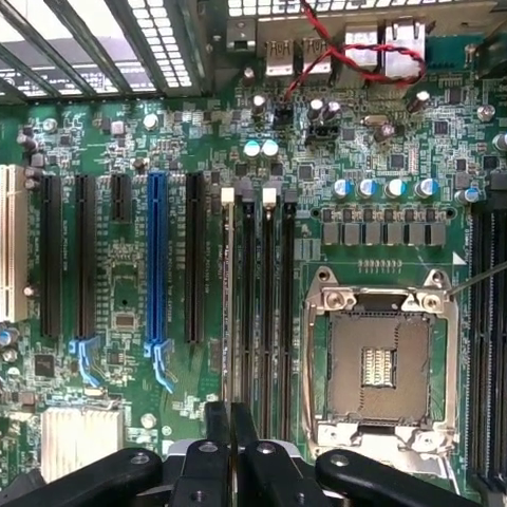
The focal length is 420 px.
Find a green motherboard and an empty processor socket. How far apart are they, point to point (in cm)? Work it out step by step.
Green motherboard: pixel (120, 285), depth ≈ 23.4 cm
Empty processor socket: pixel (381, 359), depth ≈ 21.4 cm
Offset across the image ≈ 14.3 cm
Depth offset = 23.4 - 21.4 = 2.0 cm
Total distance = √(offset across the image² + depth offset²) = √(14.3² + 2.0²) = 14.4 cm
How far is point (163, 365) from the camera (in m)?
0.219
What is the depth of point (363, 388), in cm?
21.5
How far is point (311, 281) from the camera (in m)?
0.219
